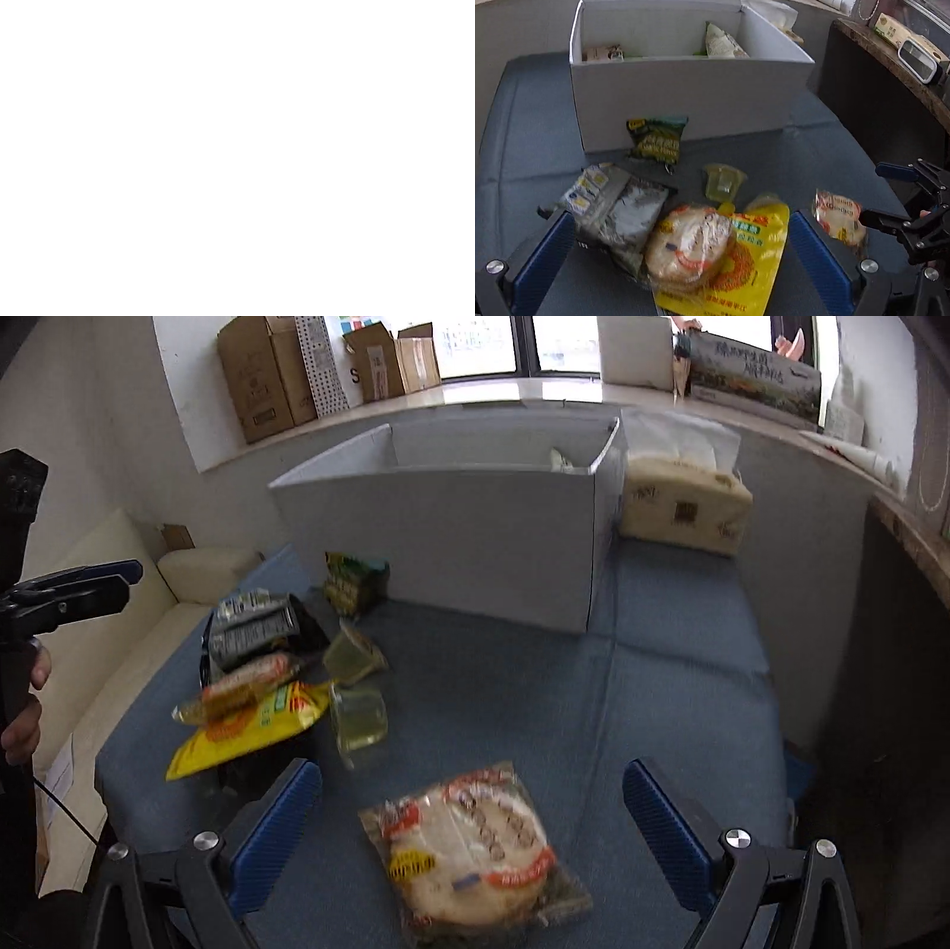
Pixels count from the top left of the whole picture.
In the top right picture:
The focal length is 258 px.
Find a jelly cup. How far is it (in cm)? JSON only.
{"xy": [724, 184], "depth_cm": 25.8}
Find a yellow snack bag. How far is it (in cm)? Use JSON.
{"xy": [742, 282], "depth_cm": 17.6}
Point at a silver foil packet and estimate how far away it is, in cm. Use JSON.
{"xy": [629, 215], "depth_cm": 21.0}
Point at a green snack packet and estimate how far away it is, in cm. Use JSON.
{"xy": [656, 140], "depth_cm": 27.7}
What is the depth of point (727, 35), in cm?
40.3
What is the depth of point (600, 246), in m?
0.181
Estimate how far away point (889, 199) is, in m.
0.305
